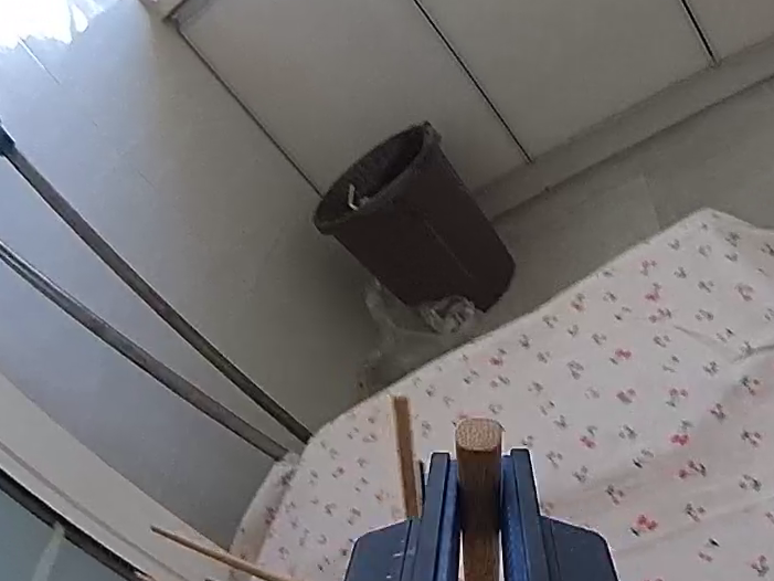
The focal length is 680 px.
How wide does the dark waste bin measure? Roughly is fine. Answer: 21 cm.
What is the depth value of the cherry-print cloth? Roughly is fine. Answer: 44 cm.
